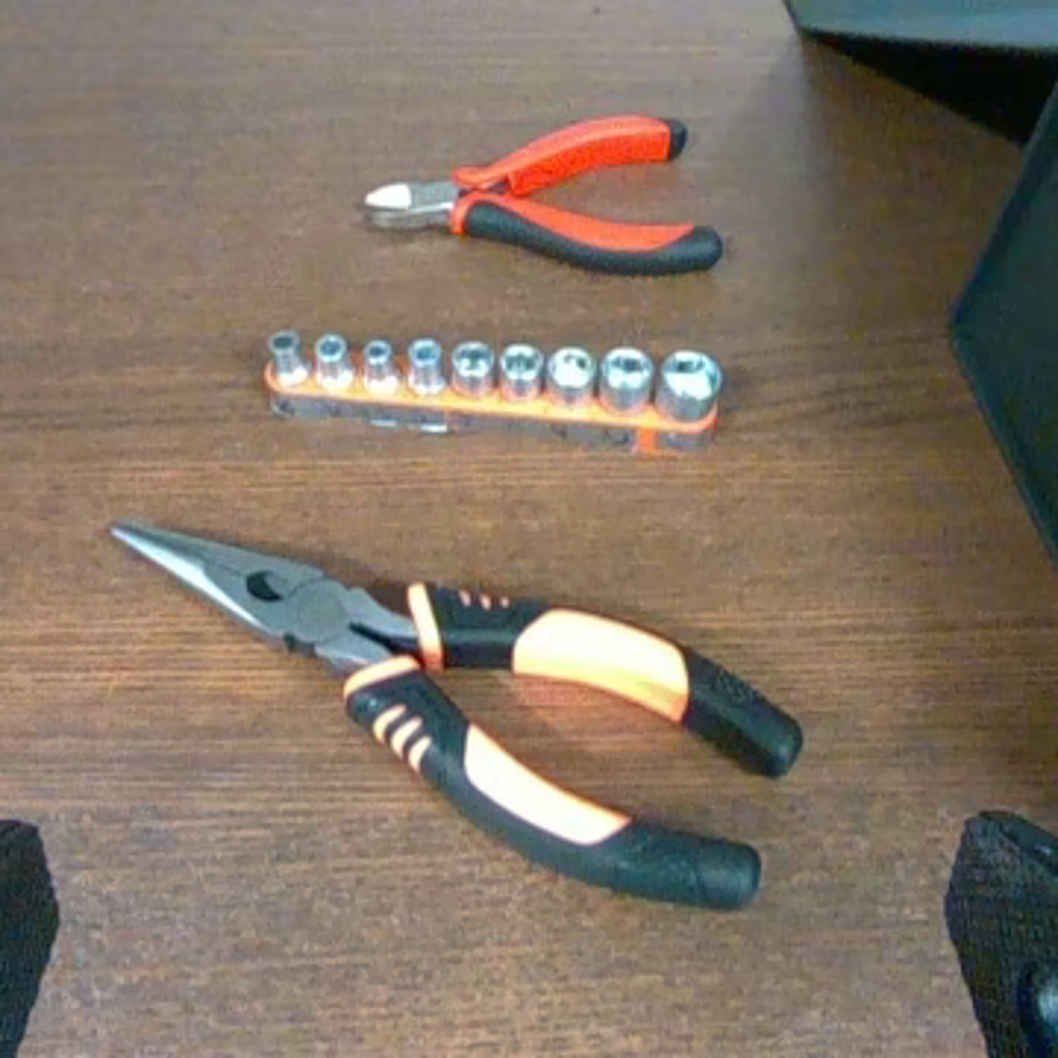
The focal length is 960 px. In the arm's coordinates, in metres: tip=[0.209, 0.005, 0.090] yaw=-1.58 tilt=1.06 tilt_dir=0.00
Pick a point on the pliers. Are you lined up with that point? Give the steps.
Pliers: at (436, 627)
Where the gripper would land if it went straight down: (509, 1019)
Offset right in the picture ≈ -0.017 m
Offset up in the picture ≈ 0.076 m
Picture right, in the arm's axes = (cos(yaw), sin(yaw)) = (cos(-1.58), sin(-1.58)) = (-0.009, -1.000)
Picture up, in the arm's axes = (-sin(yaw), cos(yaw)) = (1.000, -0.009)
Move = offset right · picture right + offset up · picture up = -0.017 · (-0.009, -1.000) + 0.076 · (1.000, -0.009) = (0.076, 0.016) m
New position = tip + move = (0.209, 0.005) + (0.076, 0.016) = (0.285, 0.021) m
Distance to move = √(0.076² + 0.016²) = 0.078 m
Lined up (within 0.02 m)? 0.078 ≥ 0.02, so no
